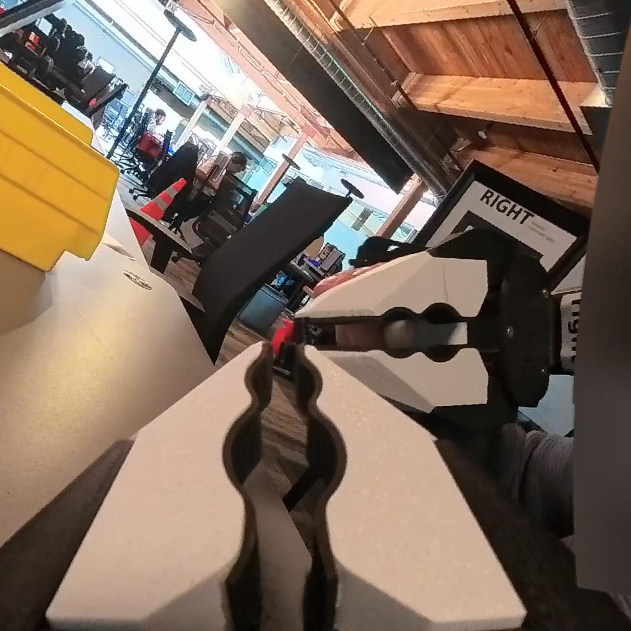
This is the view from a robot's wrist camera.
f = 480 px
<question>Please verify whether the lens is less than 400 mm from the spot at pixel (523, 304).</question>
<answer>Yep</answer>
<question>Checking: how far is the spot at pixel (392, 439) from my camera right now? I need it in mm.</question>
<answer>About 94 mm</answer>
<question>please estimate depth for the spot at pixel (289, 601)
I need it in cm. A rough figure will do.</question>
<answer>About 22 cm</answer>
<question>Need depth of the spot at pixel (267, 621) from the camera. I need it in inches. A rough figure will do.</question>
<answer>About 8 in</answer>
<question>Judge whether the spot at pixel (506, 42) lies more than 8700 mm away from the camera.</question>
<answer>Nope</answer>
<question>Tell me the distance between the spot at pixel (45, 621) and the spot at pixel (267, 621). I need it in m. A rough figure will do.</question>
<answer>About 0.17 m</answer>
